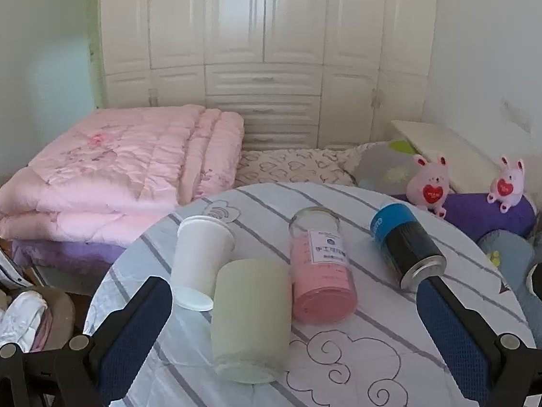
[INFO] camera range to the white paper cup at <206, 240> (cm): 31.1
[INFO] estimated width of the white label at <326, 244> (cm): 3.9
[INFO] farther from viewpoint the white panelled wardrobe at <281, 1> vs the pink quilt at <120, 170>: white panelled wardrobe
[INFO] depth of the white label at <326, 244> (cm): 31.0
